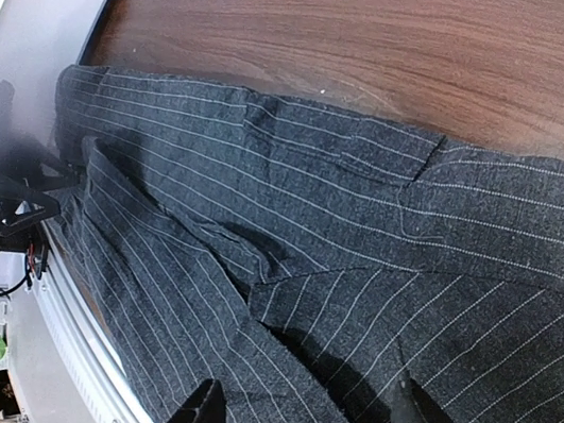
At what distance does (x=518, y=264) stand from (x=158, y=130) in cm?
25.1

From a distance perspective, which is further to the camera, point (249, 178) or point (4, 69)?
point (4, 69)

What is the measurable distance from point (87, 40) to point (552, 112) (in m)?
0.566

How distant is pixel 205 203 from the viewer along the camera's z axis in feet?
0.715

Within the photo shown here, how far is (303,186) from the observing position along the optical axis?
16.6 centimetres

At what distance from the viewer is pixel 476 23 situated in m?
0.144

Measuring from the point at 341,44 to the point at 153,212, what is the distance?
6.81 inches

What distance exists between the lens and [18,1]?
12.97 inches

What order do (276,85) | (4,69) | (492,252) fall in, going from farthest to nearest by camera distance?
(4,69), (276,85), (492,252)

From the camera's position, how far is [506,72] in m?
0.135

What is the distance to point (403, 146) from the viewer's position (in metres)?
0.146

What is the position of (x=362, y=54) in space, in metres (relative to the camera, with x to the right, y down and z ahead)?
(0.044, -0.087, 0.183)

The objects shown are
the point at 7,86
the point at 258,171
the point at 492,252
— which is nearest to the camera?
the point at 492,252

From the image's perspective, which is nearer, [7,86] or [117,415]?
[7,86]

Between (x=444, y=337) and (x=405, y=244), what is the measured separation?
1.53 inches

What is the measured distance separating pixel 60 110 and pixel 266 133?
33.1 centimetres

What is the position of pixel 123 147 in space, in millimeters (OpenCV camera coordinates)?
(-142, -57, 299)

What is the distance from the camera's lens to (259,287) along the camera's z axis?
0.579 ft

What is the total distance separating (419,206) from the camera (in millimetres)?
130

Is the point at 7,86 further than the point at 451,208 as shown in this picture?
Yes

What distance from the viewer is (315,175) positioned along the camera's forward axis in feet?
0.533

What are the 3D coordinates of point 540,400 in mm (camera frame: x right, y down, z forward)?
(85, 64, 87)

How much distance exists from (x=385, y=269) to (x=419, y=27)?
0.127 metres
